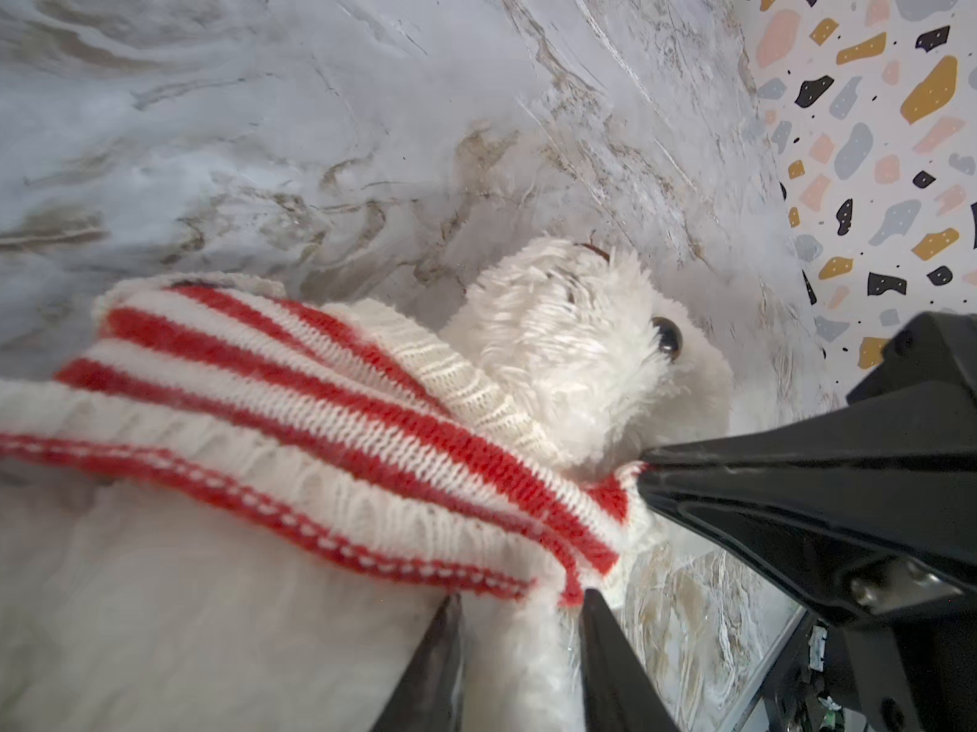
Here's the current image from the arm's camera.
Is the red-and-white striped knitted sweater seen at [320, 420] located right or left of the gripper in the camera view?
Options: left | right
left
To reach the red-and-white striped knitted sweater seen at [320, 420], which way would the dark eye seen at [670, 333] need to slide across the image, right or left?
Options: left | right
left
Does moving the red-and-white striped knitted sweater seen at [320, 420] to where the dark eye is mean moving it farther from the camera or closer to the camera?
Options: farther | closer
farther
